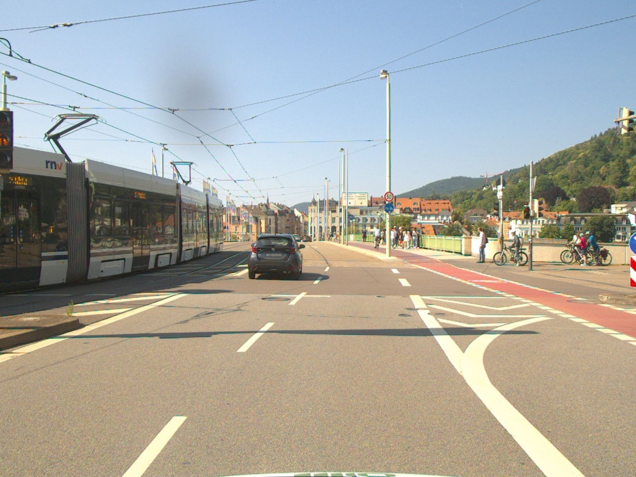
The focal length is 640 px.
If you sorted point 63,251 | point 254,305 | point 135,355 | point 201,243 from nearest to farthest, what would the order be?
point 135,355, point 254,305, point 63,251, point 201,243

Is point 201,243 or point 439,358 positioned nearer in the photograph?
point 439,358

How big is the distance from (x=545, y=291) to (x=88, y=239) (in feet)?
43.9

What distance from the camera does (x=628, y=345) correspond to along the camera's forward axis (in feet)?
30.8

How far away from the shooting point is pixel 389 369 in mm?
7310

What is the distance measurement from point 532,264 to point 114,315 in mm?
22667

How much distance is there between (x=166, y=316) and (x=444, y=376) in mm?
6247

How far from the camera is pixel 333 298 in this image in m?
15.6

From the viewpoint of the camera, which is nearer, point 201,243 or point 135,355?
point 135,355

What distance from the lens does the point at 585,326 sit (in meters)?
11.3

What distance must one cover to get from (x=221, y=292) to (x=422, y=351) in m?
8.69

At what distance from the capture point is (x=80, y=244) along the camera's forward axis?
18685mm

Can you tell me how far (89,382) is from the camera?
6.64 m

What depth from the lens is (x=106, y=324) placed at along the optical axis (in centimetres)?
1074

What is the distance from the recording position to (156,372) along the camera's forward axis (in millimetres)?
7075

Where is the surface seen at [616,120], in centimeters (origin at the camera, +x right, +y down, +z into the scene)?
(1049, -395, 2266)

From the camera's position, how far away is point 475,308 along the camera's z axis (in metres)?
13.9

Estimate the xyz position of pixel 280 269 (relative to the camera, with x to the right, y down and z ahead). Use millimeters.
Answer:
(-1233, 962, 20732)

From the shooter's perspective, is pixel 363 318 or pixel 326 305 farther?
pixel 326 305

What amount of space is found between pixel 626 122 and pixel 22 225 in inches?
774

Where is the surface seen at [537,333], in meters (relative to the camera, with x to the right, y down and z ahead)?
(3.54, 1.46, 10.39)

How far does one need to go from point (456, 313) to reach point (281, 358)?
5965 millimetres

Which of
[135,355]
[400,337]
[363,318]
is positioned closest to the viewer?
[135,355]
